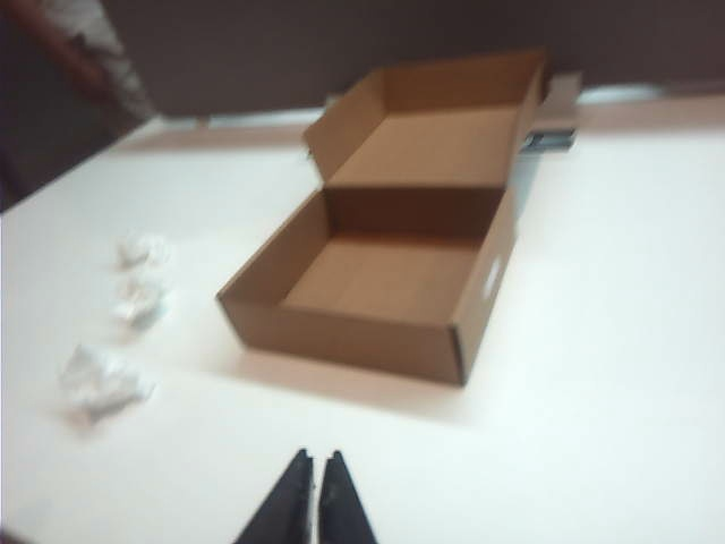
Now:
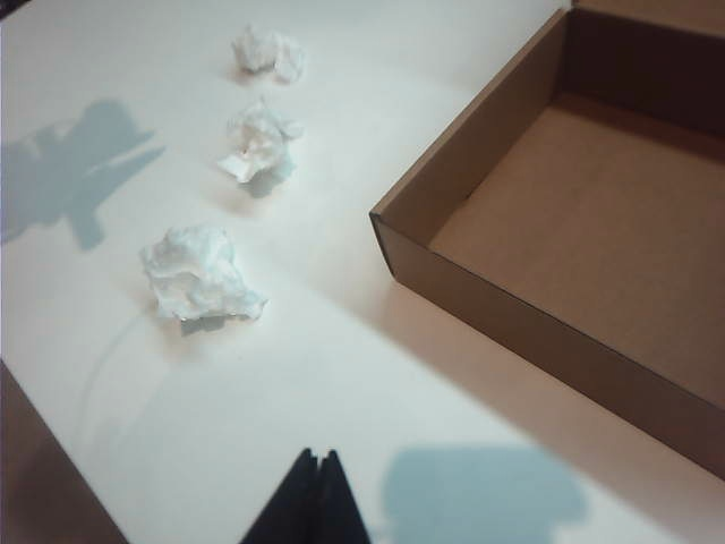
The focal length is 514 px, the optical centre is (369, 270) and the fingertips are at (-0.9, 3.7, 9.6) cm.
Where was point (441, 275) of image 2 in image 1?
[277, 324]
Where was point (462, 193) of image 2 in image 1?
[282, 291]
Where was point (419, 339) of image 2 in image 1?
[266, 373]
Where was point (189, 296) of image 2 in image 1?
[95, 386]
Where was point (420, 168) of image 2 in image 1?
[248, 266]
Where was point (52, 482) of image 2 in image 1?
out of view
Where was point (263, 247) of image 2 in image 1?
[149, 357]
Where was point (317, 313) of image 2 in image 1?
[193, 382]
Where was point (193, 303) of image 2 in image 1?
[98, 390]
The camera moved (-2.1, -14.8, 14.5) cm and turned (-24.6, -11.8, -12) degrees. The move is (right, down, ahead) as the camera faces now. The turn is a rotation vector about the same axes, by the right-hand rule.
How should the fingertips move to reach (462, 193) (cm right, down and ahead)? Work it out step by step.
Same point in image 1: (282, 291)
Lens distortion: small
With the camera's turn undone = (282, 291) rotated by (24.6, 11.8, 12) degrees = (409, 53)
Parallax in y = 53 − 193 = -140 px
Pixels from centre = 53 − 270 = -217 px
Depth = (focal length × move down − pixels from centre × move ahead) ÷ parallax = (514 × (-14.8) − (-217) × 14.5) ÷ (-140) = (-7607.2 − (-3146.5)) ÷ (-140) = -4460.7 ÷ (-140) = 31.9 cm
Right of the camera = (x − centre x) × depth ÷ focal length = (462 − 369) × 31.9 ÷ 514 = 5.8 cm
Down from the camera = (y − centre y) × depth ÷ focal length = (193 − 270) × 31.9 ÷ 514 = -4.8 cm
Offset = (right, down, depth) − fingertips = (5.8, -4.8, 31.9) − (-0.9, 3.7, 9.6) = (6.7, -8.5, 22.3) cm
Would the fingertips close on that exact spot? no
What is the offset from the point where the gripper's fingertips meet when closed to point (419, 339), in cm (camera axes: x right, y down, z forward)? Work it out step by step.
Same point in image 1: (266, 373)
Lens distortion: small
With the camera's turn undone = (266, 373) rotated by (24.6, 11.8, 12) degrees = (378, 137)
Parallax in y = 137 − 339 = -202 px
Pixels from centre = 137 − 270 = -133 px
Depth = (focal length × move down − pixels from centre × move ahead) ÷ parallax = (514 × (-14.8) − (-133) × 14.5) ÷ (-202) = (-7607.2 − (-1928.5)) ÷ (-202) = -5678.7 ÷ (-202) = 28.1 cm
Right of the camera = (x − centre x) × depth ÷ focal length = (419 − 369) × 28.1 ÷ 514 = 2.7 cm
Down from the camera = (y − centre y) × depth ÷ focal length = (339 − 270) × 28.1 ÷ 514 = 3.8 cm
Offset = (right, down, depth) − fingertips = (2.7, 3.8, 28.1) − (-0.9, 3.7, 9.6) = (3.6, 0.1, 18.5) cm
Would the fingertips close on that exact spot? no
